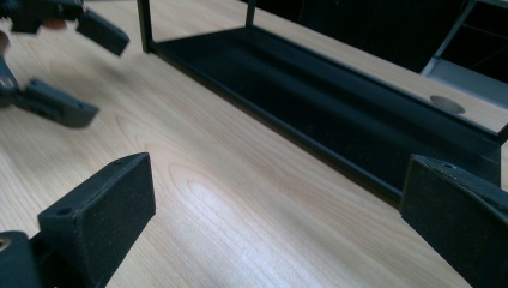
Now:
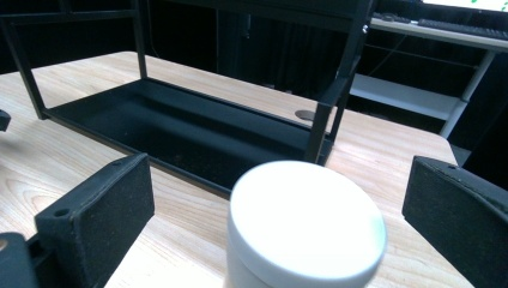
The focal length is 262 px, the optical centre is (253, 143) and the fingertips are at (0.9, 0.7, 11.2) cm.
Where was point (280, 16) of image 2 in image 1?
out of view
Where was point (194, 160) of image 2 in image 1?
[330, 135]
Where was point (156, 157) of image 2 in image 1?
[285, 122]
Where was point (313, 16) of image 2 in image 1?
out of view
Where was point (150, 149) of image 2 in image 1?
[274, 109]
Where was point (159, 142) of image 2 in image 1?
[282, 102]
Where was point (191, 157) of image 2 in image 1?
[325, 131]
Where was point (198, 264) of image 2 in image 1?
out of view
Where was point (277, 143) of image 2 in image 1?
[424, 131]
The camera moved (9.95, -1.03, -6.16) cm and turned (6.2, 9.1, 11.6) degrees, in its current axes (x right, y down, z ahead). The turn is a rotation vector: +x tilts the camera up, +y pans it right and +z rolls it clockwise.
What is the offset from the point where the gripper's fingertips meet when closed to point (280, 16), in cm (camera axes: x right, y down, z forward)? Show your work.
Match in image 1: out of view, so can't triangulate
Depth ≈ 32.0 cm
Right of the camera ≈ 3.4 cm
Down from the camera ≈ -15.7 cm
From the fingertips = (right, down, depth) − fingertips = (3.4, -15.7, 32.0) − (0.9, 0.7, 11.2) = (2.5, -16.4, 20.8) cm
Between the fingers? no
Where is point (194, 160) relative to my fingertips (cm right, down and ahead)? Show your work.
Match in image 1: (330, 135)
Lens distortion: small
With the camera's turn undone = (330, 135) rotated by (-6.2, -9.1, -11.6) degrees = (286, 152)
Shift in x = 286 − 194 = 92 px
Pixels from centre = 286 − 253 = 33 px
Depth = (focal length × move right − pixels from centre × move ahead) / shift = (262 × 9.95 − 33 × (-6.16)) / 92 = (2606.9 − (-203.28)) / 92 = 2810.18 / 92 = 30.5 cm
Right of the camera = (x − centre x) × depth / focal length = (194 − 253) × 30.5 / 262 = -6.9 cm
Down from the camera = (y − centre y) × depth / focal length = (160 − 143) × 30.5 / 262 = 2.0 cm
From the fingertips = (right, down, depth) − fingertips = (-6.9, 2.0, 30.5) − (0.9, 0.7, 11.2) = (-7.8, 1.3, 19.3) cm
Between the fingers? no
